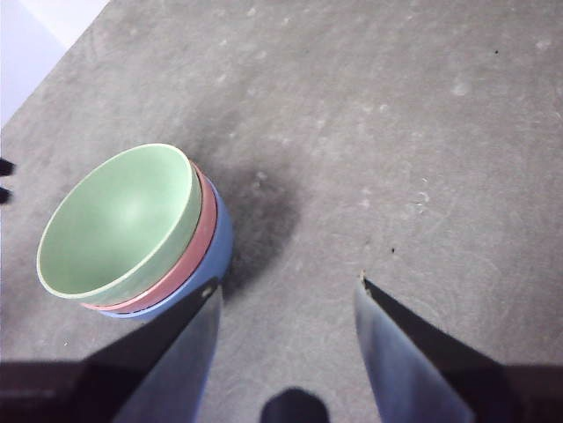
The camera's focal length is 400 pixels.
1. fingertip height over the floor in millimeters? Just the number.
201
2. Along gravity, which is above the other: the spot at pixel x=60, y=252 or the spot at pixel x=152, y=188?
spot at pixel x=60, y=252
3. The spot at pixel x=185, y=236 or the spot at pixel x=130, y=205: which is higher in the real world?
spot at pixel x=185, y=236
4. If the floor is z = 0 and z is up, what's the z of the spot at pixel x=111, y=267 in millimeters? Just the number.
54
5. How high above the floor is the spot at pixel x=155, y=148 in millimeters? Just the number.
107
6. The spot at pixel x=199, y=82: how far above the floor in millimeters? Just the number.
0
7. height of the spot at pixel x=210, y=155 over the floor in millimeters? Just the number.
0
